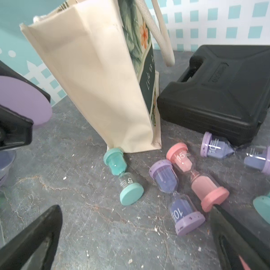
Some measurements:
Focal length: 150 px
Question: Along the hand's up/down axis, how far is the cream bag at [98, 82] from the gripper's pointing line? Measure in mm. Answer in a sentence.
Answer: The cream bag at [98, 82] is 45 mm up.

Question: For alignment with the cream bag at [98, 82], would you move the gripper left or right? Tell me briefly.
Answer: Left, I think.

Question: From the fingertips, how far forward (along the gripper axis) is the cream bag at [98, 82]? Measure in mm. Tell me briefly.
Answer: 186 mm in the pointing direction.

